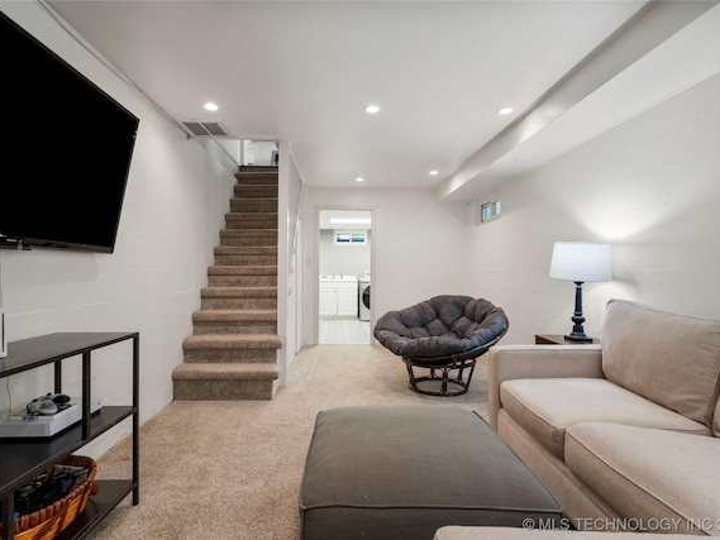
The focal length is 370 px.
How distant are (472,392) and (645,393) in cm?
171

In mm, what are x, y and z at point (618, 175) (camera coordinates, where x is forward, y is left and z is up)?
(2593, -1783, 657)

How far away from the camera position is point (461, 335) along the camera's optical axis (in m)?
3.59

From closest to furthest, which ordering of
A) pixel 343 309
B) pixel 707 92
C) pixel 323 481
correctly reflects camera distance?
pixel 323 481 → pixel 707 92 → pixel 343 309

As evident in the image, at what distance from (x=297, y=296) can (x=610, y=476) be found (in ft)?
12.8

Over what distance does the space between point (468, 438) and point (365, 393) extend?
1.92m

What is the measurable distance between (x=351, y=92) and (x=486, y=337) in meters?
2.13

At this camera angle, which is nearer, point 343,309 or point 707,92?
point 707,92

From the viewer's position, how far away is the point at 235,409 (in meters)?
2.87

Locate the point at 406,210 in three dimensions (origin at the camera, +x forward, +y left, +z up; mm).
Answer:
(5512, -694, 891)

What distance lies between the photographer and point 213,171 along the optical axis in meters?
3.98

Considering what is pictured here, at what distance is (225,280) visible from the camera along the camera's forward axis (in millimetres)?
3885

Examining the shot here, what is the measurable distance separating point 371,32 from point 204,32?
85 centimetres

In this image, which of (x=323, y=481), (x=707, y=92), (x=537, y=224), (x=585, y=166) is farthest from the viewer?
(x=537, y=224)

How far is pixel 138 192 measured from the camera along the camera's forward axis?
95.8 inches

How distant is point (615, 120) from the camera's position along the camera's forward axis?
250 centimetres

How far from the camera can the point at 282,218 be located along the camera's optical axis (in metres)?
3.45

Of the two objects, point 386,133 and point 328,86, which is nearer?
point 328,86

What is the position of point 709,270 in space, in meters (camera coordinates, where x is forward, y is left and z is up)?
(1.96, -1.81, 0.00)

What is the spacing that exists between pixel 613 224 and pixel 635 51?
47.5 inches

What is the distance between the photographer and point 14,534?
1079 millimetres

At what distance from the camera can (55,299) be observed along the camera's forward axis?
5.72 feet

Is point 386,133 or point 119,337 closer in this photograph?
point 119,337
